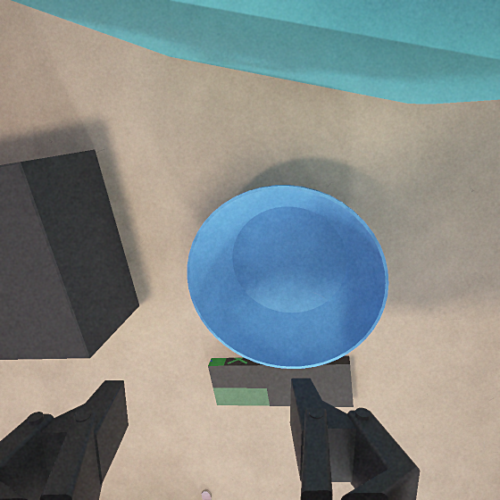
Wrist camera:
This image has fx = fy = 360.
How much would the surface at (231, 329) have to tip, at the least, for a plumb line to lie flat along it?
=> 21 deg.
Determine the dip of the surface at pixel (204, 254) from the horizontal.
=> 65 deg.
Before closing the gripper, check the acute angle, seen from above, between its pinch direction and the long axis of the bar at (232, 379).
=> 9 deg.
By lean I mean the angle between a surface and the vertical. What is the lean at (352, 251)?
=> 41 deg.
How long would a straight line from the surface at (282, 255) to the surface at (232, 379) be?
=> 89 mm.
